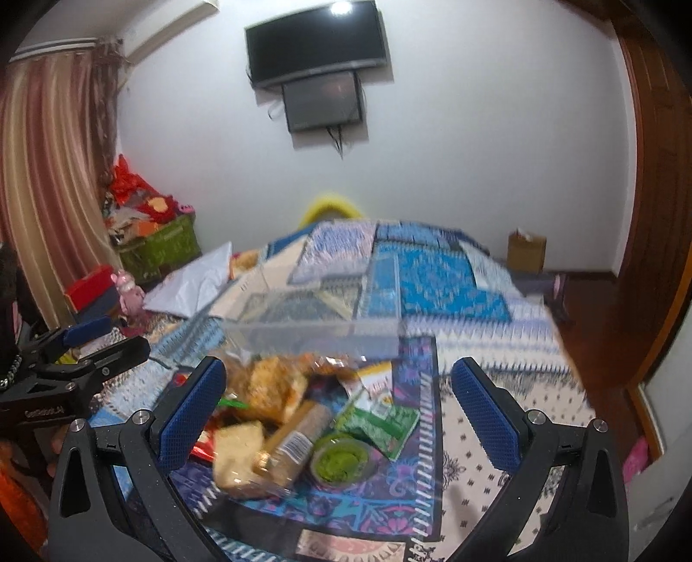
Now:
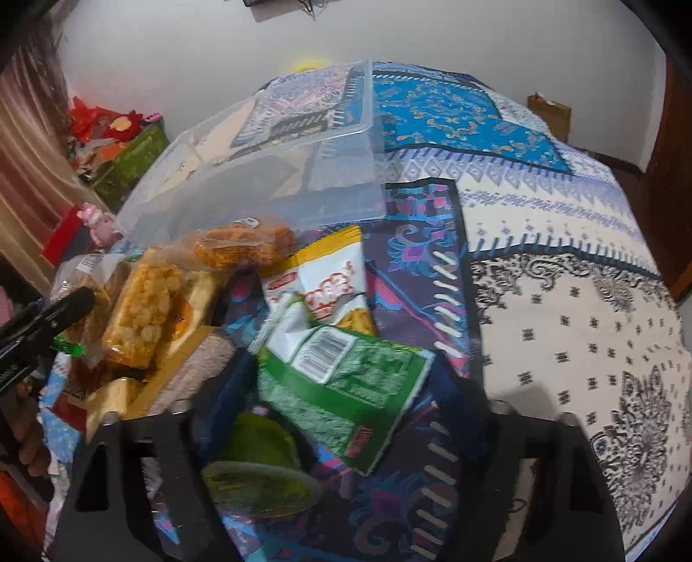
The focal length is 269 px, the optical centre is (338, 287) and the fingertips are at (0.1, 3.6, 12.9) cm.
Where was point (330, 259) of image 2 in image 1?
[377, 375]
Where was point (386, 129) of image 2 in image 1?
[399, 298]
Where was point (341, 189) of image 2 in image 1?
[373, 336]
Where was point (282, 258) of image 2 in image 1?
[351, 371]
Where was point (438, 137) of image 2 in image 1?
[429, 306]
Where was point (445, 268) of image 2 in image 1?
[426, 380]
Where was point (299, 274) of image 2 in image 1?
[361, 379]
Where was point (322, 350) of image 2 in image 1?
[381, 407]
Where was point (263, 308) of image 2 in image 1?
[335, 395]
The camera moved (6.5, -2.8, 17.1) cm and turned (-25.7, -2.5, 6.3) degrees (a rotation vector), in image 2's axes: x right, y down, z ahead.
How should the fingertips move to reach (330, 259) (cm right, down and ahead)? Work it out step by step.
Same point in image 1: (377, 375)
Lens distortion: too large to triangulate
Depth by eye ≈ 14.0 cm
Right of the camera = (x - centre x) · depth / focal length = (330 - 338) · 14.0 / 269 = -0.4 cm
Down from the camera = (y - centre y) · depth / focal length = (259 - 287) · 14.0 / 269 = -1.5 cm
Offset = (right, down, depth) - fingertips = (-0.4, -1.5, 14.0) - (0.1, 3.6, 12.9) = (-0.5, -5.1, 1.1) cm
Would the fingertips close on that exact spot? no
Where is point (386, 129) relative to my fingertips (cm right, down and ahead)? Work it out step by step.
Same point in image 1: (399, 298)
Lens distortion: too large to triangulate
Depth by eye ≈ 23.3 cm
Right of the camera ≈ 4.8 cm
Down from the camera ≈ -15.9 cm
Offset = (right, down, depth) - fingertips = (4.8, -15.9, 23.3) - (0.1, 3.6, 12.9) = (4.7, -19.5, 10.4) cm
Would the fingertips close on that exact spot? no
